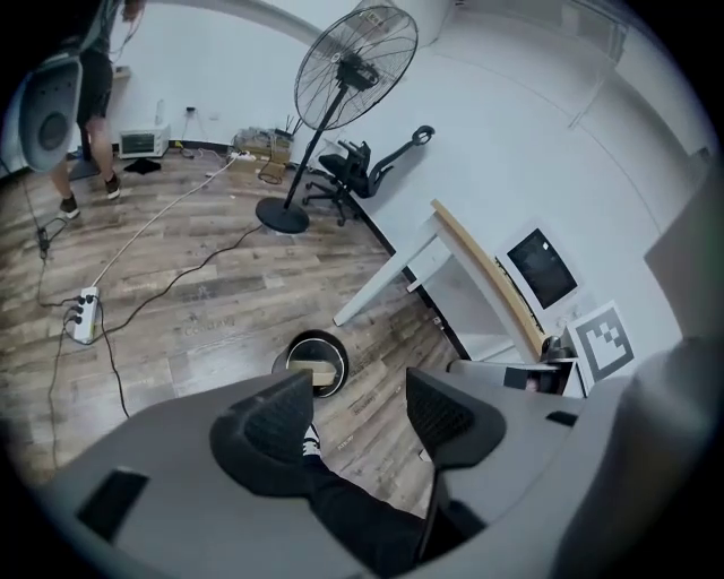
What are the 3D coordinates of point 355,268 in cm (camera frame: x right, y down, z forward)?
(-7.0, -18.5, 145.6)

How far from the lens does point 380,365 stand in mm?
1020

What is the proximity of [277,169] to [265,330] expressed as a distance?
187.0 centimetres

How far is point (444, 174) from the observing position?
1.478 m

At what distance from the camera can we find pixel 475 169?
1.275 metres

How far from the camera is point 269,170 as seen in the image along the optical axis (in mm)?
1557

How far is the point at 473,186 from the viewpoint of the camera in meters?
1.333

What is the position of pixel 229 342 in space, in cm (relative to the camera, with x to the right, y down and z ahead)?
(-58.4, 22.5, 62.4)

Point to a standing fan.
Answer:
(351, 79)

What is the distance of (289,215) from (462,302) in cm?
177.9

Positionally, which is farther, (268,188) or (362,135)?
(362,135)

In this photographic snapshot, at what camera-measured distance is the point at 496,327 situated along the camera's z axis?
4.589 feet

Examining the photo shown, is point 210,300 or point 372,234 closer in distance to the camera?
point 210,300

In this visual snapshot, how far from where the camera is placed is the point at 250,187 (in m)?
1.281

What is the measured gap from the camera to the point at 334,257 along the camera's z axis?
4.506 feet

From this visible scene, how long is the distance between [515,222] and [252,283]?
2.031 metres

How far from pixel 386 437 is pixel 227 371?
2.735 feet

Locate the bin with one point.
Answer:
[315, 364]

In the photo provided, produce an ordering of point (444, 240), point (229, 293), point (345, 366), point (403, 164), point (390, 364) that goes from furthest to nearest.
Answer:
point (403, 164), point (390, 364), point (229, 293), point (345, 366), point (444, 240)
